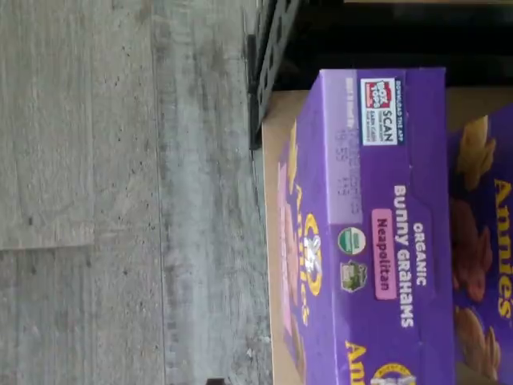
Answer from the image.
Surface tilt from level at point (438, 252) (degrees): 0°
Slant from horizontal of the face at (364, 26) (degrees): 55°
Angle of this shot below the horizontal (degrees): 81°
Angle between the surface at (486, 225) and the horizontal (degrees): 89°
